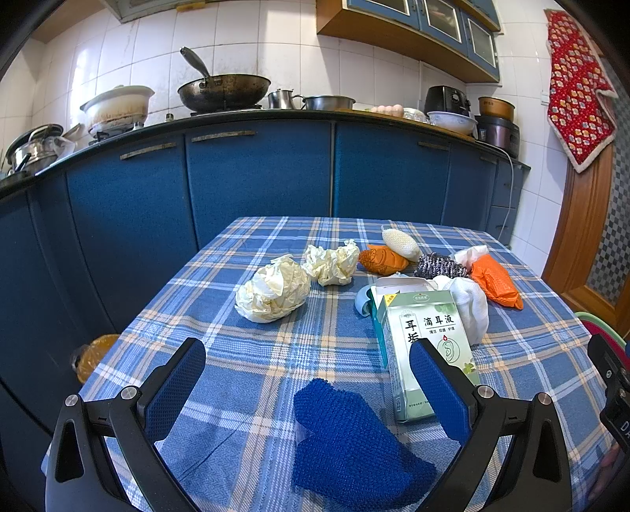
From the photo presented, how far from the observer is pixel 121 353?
0.548ft

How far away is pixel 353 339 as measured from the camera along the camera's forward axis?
0.198 meters

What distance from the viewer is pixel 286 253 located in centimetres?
34.5

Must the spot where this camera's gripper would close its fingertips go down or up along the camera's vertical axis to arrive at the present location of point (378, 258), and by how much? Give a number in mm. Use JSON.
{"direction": "up", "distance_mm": 48}

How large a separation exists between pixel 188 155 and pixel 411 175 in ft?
2.153

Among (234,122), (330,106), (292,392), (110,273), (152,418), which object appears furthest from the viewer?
(330,106)

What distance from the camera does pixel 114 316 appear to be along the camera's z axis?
1.945 ft

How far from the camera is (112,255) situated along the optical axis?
1.697 ft

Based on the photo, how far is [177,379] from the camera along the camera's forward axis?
0.256ft

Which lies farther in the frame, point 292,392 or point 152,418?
point 292,392

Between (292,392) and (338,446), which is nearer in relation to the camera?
(338,446)

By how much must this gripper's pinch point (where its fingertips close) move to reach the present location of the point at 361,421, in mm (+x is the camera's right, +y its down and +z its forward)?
(28, 47, -20)

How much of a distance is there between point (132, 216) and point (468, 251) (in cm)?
71.5

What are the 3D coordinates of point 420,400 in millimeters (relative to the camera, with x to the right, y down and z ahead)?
(64, 75, 114)

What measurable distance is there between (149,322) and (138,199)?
0.446m

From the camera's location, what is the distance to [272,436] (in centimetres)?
12.2

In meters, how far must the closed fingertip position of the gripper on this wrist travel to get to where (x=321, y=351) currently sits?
0.063

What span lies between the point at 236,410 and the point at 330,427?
0.066 metres

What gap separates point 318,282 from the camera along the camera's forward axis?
0.905 ft

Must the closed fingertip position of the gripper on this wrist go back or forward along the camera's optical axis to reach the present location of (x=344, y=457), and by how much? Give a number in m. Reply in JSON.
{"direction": "back", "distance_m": 0.039}

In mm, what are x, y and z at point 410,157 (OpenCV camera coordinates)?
(323, -356, 665)

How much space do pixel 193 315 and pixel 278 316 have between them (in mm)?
91

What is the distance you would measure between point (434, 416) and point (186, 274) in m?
0.314

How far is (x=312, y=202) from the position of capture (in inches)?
25.43

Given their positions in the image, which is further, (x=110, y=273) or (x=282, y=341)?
(x=110, y=273)

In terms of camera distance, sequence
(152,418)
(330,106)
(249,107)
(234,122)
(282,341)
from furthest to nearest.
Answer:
1. (330,106)
2. (249,107)
3. (234,122)
4. (282,341)
5. (152,418)

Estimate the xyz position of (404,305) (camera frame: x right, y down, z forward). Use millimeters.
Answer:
(64, 24, 153)
